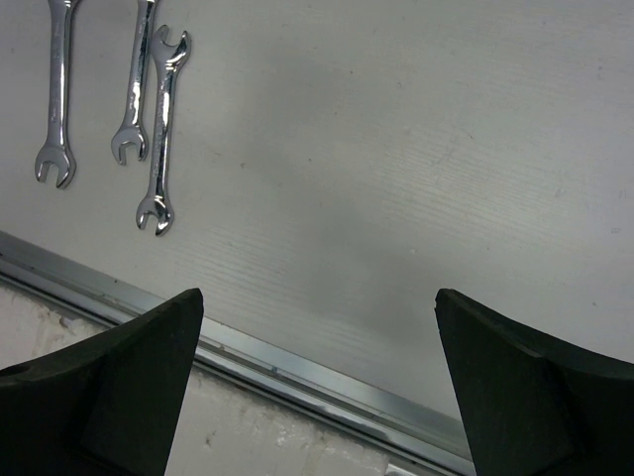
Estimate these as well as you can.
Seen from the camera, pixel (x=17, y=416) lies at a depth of 6.0 centimeters.
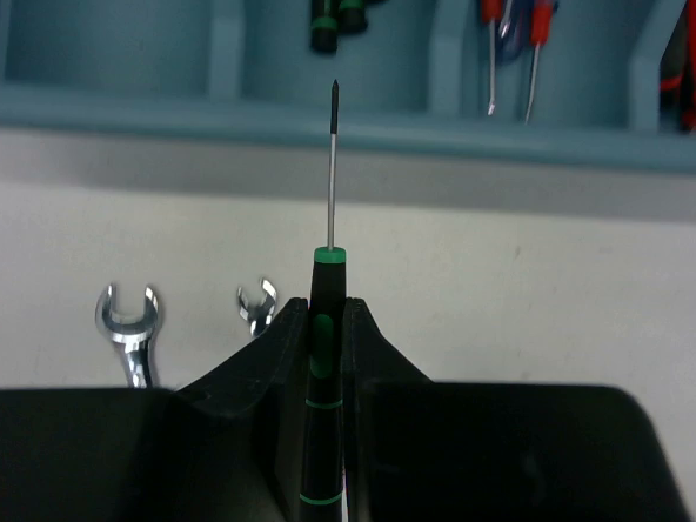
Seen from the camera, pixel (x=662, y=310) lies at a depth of 32.0 centimeters.
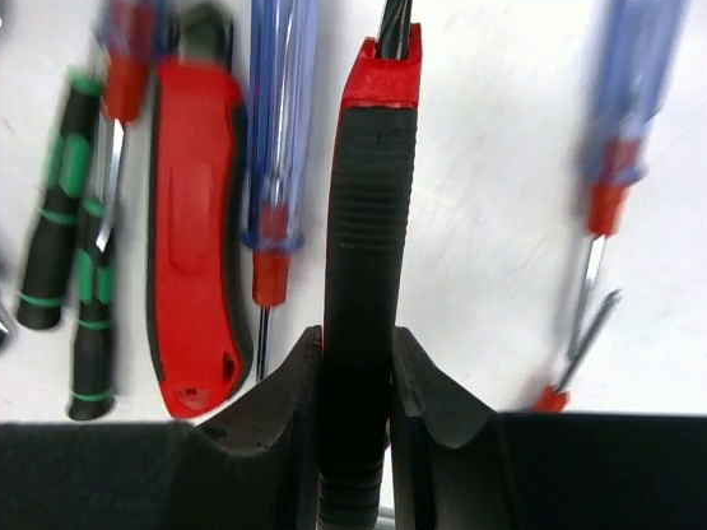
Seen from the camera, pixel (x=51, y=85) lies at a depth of 16.7 centimeters.
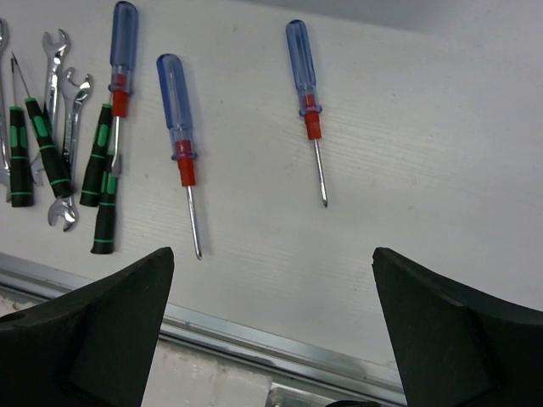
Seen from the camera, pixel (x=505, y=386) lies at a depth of 6.5 centimeters.
